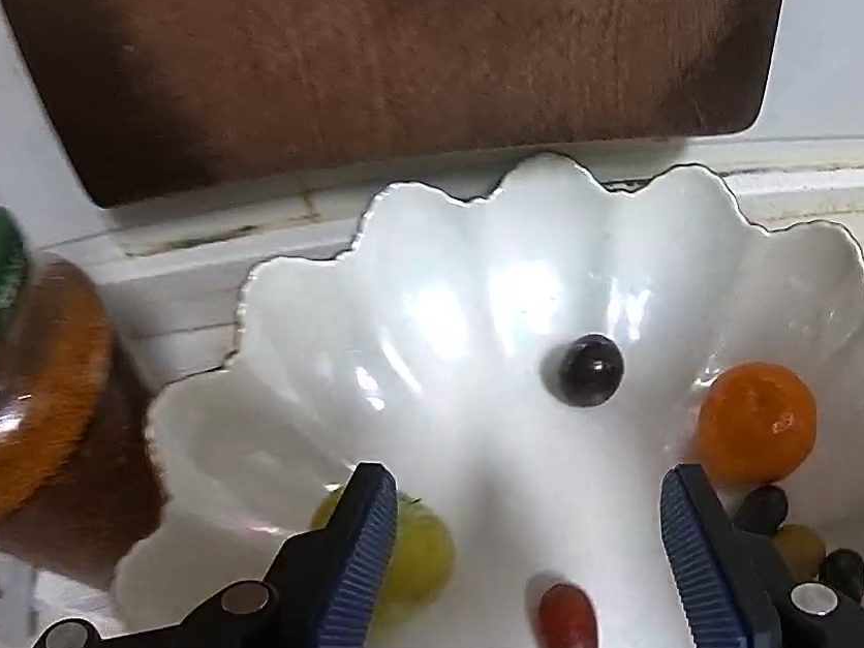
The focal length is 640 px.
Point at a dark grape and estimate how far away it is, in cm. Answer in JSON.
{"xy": [590, 371], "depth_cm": 24.2}
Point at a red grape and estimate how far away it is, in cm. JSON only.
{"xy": [567, 627], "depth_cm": 18.6}
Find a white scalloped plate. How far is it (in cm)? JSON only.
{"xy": [536, 255], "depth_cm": 26.6}
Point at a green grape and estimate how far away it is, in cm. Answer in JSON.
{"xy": [423, 550], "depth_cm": 18.7}
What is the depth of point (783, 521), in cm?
21.8
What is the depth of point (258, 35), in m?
0.176
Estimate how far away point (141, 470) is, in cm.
18.2
